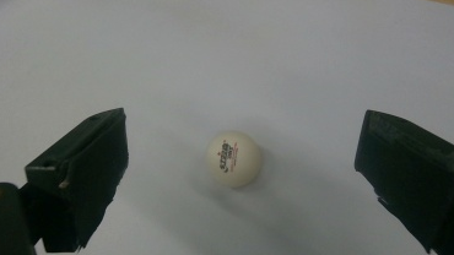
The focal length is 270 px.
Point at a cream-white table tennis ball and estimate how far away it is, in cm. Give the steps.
Position in the image: (233, 156)
Edge pixels: (213, 139), (252, 178)
Size in pixels = sqrt((252 - 213)^2 + (178 - 139)^2) = 55 px
Actual size ≈ 3.7 cm
Depth = focal length * actual size / size in pixels = 270 * 3.7 / 55 = 18.2 cm
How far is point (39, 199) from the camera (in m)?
0.061
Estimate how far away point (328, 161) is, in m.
0.209
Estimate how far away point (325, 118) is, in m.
0.231
